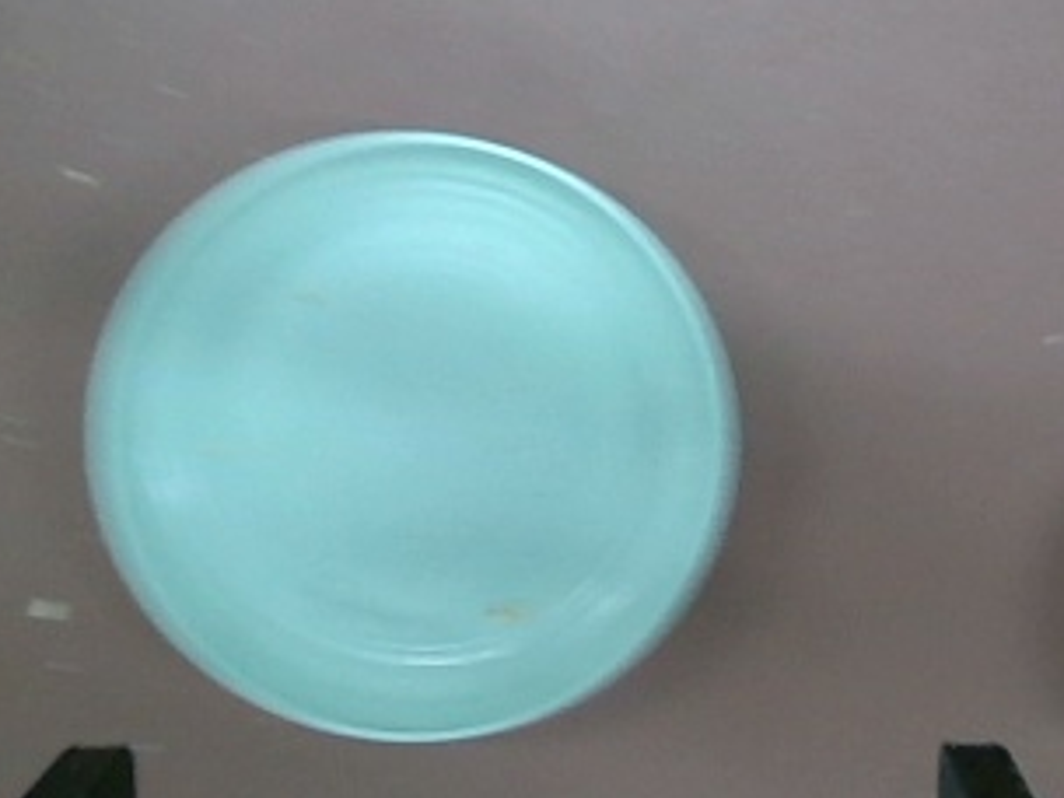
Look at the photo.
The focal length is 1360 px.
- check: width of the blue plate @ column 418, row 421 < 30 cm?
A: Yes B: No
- A
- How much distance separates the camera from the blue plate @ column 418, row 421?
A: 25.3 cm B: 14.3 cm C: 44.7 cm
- C
